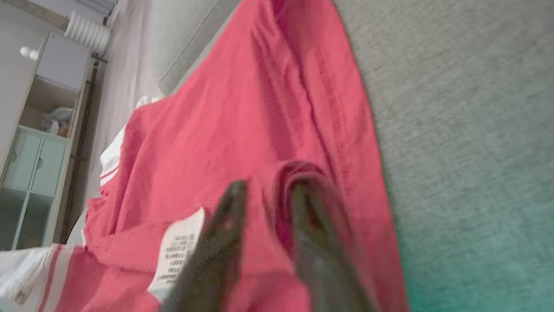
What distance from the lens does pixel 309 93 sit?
157 millimetres

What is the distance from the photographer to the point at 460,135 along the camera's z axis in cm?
10.9

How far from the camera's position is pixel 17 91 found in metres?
2.509

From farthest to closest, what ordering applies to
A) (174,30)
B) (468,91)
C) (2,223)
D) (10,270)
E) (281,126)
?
(2,223), (174,30), (10,270), (281,126), (468,91)

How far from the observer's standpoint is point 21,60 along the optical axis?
105.03 inches

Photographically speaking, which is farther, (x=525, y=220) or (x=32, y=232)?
(x=32, y=232)

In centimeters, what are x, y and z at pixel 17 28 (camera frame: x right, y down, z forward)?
(-228.2, -112.5, 280.0)

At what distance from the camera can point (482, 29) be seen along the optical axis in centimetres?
11.3

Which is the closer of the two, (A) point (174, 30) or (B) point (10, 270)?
(B) point (10, 270)

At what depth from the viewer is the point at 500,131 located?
101 mm

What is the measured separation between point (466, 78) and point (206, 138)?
0.473 feet

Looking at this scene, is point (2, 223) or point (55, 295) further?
point (2, 223)

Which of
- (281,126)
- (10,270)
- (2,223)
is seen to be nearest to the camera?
(281,126)

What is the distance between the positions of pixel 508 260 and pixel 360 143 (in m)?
0.061

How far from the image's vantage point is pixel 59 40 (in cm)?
259.9

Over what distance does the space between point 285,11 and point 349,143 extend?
0.092 meters

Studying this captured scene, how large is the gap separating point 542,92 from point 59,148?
259.2 centimetres

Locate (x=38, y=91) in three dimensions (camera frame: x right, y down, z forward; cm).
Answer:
(-180.2, -48.8, 242.9)

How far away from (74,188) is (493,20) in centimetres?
285.9

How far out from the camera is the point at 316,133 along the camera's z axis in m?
0.144

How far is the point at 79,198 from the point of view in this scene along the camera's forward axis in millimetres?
2287

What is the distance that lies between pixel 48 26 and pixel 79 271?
364.9 cm

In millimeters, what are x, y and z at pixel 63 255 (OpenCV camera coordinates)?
(-178, 83, 265)
